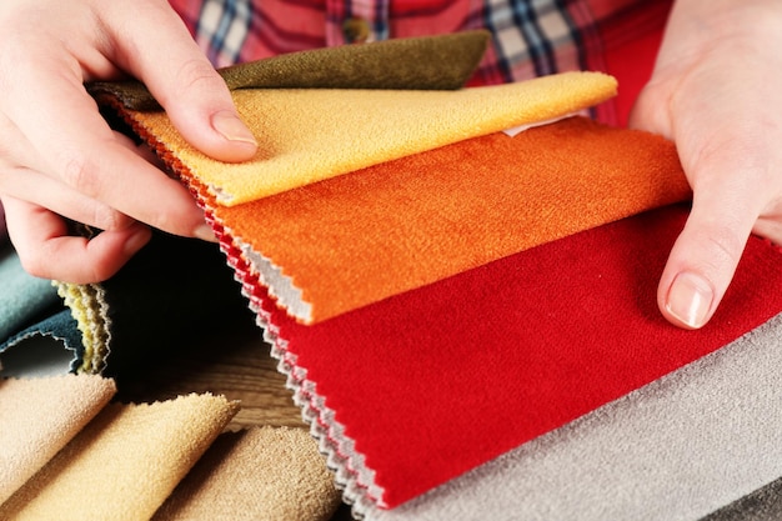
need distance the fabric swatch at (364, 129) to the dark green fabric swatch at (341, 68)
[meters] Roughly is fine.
0.06
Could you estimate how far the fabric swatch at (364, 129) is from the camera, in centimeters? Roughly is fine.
41
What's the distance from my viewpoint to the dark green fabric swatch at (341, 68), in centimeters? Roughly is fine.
46
